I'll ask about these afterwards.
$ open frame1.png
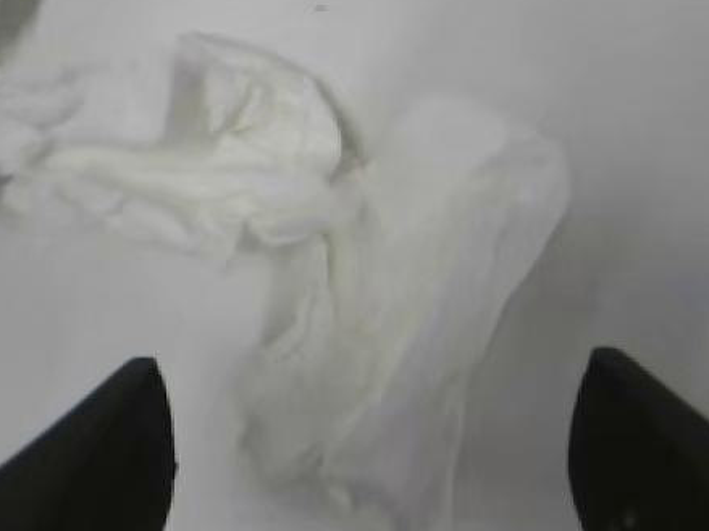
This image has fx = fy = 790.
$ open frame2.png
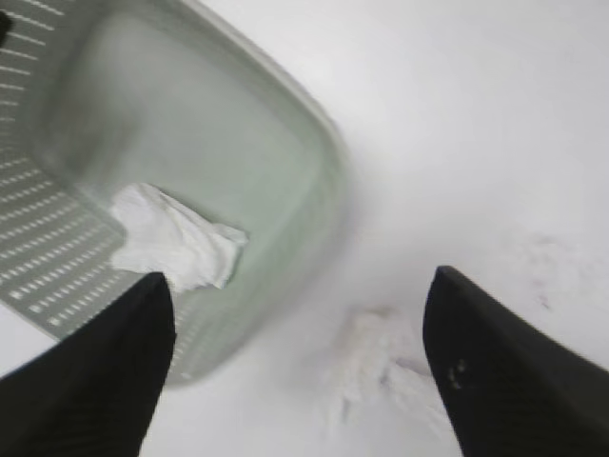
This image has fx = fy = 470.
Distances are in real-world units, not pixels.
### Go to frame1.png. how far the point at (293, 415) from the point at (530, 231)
54 mm

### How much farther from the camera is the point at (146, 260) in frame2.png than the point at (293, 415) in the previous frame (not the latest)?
156 mm

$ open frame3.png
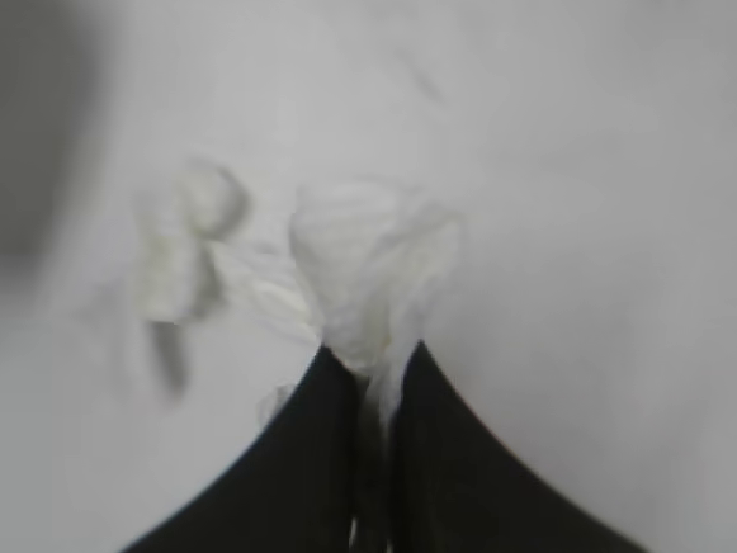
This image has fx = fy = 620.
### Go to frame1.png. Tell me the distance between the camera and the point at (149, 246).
137 mm

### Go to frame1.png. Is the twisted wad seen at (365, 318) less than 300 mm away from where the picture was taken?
yep

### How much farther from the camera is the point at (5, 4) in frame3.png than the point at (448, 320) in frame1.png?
278 mm

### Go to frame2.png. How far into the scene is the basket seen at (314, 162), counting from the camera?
283 mm

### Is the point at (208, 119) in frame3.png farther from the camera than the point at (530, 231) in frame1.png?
yep

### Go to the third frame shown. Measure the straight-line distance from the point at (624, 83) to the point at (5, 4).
394 mm

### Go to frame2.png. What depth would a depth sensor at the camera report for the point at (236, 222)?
296 mm

